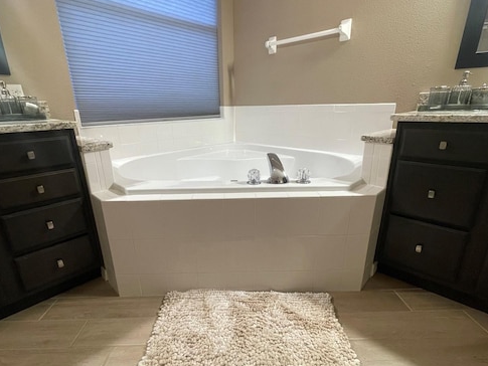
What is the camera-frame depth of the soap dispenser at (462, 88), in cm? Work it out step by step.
Edges: (464, 70), (458, 107)
Actual span across the line of sight ≈ 19.2 cm
Apparent span = sqrt((464 - 458)^2 + (107 - 70)^2) = 37 px
Focal length ≈ 260 px
Depth = focal length * actual span / apparent span = 260 * 19.2 / 37 = 134.9 cm
